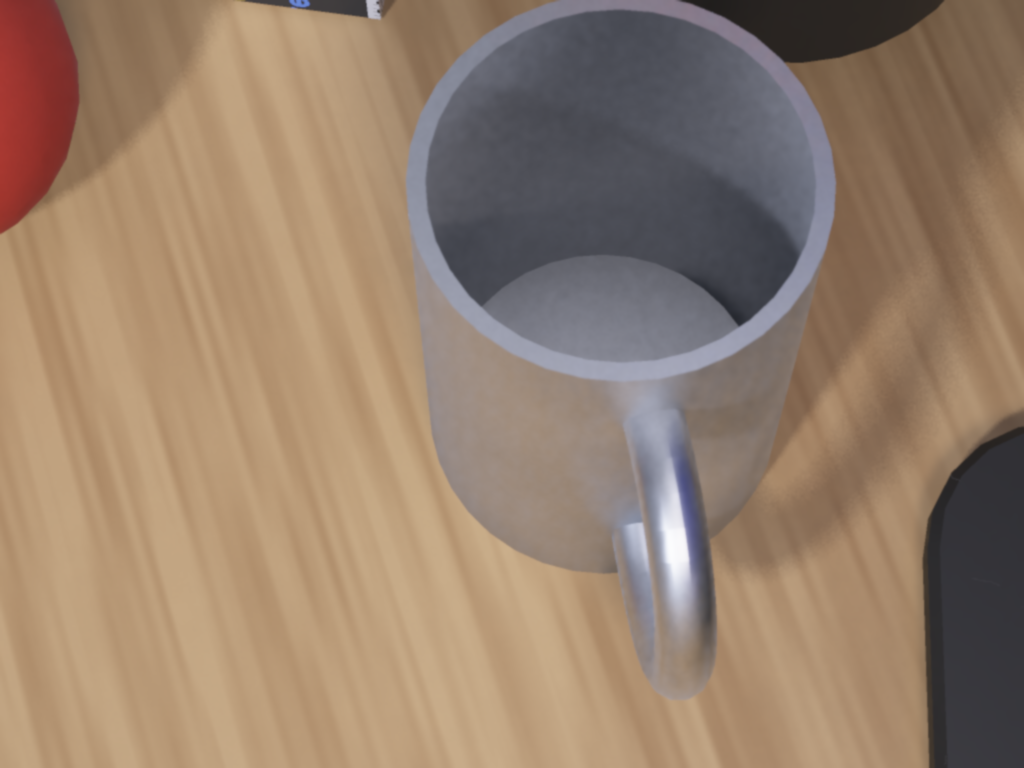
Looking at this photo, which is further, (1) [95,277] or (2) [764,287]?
(1) [95,277]

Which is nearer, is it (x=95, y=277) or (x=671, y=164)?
(x=671, y=164)

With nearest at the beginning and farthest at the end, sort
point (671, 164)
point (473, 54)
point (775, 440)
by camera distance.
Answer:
point (473, 54)
point (671, 164)
point (775, 440)

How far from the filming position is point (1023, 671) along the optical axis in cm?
44.5

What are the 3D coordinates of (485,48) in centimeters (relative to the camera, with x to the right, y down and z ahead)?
(-0.4, -5.2, 39.0)

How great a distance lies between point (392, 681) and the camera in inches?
17.92

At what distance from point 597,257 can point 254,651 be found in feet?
0.327

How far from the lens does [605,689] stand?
454mm

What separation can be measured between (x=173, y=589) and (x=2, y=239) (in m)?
0.080

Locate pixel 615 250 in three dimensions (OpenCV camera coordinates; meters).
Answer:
(0.020, -0.026, 0.479)

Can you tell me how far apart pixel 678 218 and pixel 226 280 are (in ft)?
0.296

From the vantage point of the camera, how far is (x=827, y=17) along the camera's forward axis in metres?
0.484

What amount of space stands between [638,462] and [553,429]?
0.019 m

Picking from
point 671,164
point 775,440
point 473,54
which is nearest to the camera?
point 473,54

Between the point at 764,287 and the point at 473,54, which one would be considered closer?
the point at 473,54

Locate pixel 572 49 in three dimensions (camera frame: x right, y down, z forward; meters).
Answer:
(0.010, -0.054, 0.403)

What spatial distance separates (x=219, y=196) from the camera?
49.1 centimetres

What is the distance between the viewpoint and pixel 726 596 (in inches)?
18.13

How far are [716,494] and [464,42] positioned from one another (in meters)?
0.118

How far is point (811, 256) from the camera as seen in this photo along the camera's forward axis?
1.238ft

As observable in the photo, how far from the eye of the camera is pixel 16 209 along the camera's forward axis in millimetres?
460

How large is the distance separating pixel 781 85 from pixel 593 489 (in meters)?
0.076

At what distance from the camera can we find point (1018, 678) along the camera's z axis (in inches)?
17.49
